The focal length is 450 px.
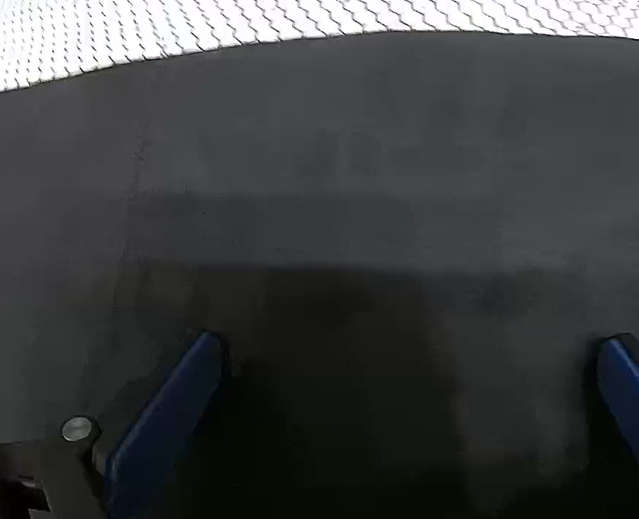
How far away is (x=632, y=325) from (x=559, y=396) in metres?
0.03

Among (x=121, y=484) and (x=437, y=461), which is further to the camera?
(x=437, y=461)

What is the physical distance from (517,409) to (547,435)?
11mm

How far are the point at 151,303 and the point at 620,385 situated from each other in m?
0.13

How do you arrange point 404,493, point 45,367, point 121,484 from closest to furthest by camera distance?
point 121,484
point 404,493
point 45,367

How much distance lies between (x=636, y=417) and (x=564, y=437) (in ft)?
0.07

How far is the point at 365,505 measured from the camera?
0.10 metres

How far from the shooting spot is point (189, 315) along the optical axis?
0.411 feet

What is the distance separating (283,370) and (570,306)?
0.255 feet

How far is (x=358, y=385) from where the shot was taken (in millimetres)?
112

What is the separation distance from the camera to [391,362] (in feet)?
0.37

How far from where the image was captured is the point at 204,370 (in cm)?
10.7

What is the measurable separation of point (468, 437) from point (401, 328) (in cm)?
3.3

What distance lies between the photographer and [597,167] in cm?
11.8

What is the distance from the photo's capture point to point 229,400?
11.6 centimetres

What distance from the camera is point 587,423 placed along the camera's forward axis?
0.317 feet

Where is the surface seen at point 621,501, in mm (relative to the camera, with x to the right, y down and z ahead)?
(73, 66, 86)

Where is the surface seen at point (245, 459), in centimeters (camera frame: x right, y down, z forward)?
(-2.1, 5.2, 11.0)

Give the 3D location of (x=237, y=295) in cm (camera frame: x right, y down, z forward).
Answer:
(-2.3, 1.0, 12.5)

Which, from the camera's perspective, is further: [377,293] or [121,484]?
[377,293]

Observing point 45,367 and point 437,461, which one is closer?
point 437,461

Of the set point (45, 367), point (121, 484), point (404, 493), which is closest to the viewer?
point (121, 484)

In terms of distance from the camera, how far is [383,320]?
11.7 cm
